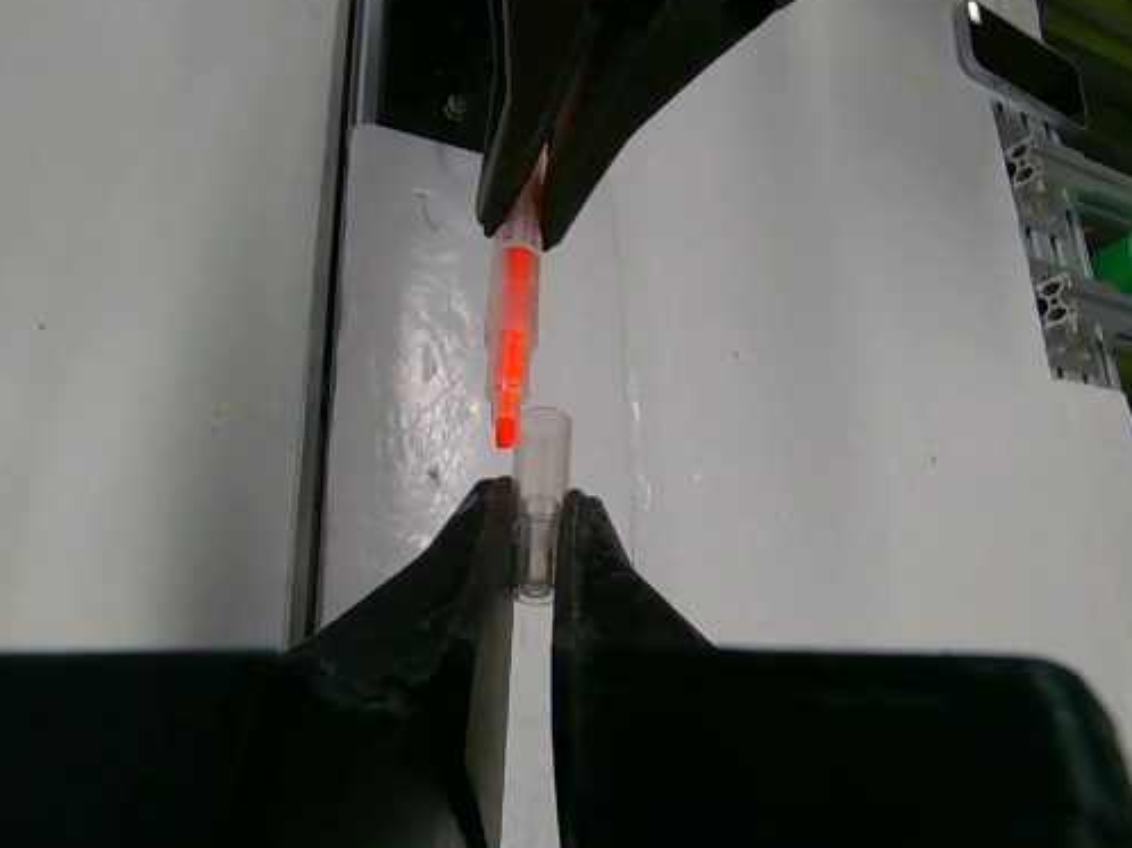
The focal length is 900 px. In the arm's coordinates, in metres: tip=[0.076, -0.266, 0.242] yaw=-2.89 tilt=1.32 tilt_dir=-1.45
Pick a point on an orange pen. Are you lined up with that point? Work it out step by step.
Orange pen: pixel (512, 317)
Spot straight below the gripper: (289, 664)
Gap right in the image ≈ -0.003 m
Gap up in the image ≈ 0.039 m
Image right, in the arm's axes = (cos(yaw), sin(yaw)) = (cos(-2.89), sin(-2.89)) = (-0.969, -0.249)
Image up, in the arm's axes = (-sin(yaw), cos(yaw)) = (0.249, -0.969)
Move = gap right · image right + gap up · image up = -0.003 · (-0.969, -0.249) + 0.039 · (0.249, -0.969) = (0.013, -0.037) m
Target = tip + move = (0.076, -0.266) + (0.013, -0.037) = (0.089, -0.303) m
Distance to move = √(0.013² + (-0.037)²) = 0.039 m
Lined up (within 0.02 m)? 0.039 ≥ 0.02, so no
